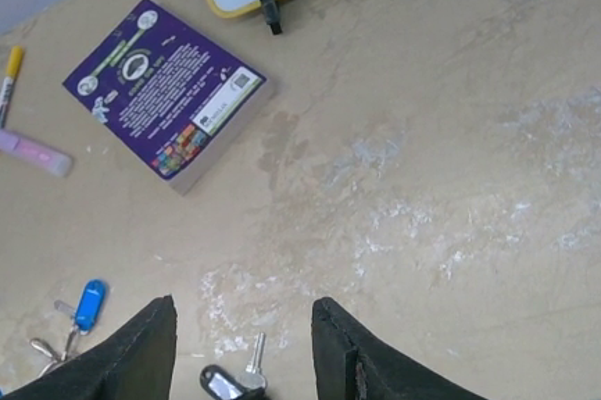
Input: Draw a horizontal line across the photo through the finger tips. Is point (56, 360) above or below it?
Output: Below.
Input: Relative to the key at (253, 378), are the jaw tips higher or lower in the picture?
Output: Higher.
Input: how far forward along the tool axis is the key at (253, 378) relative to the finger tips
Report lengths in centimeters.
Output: 11.0 cm.
